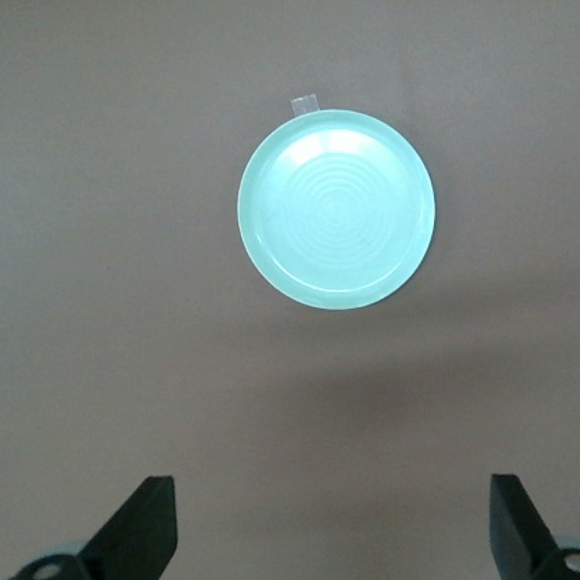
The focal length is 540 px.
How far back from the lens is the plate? 504 millimeters.
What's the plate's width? 184 millimeters.
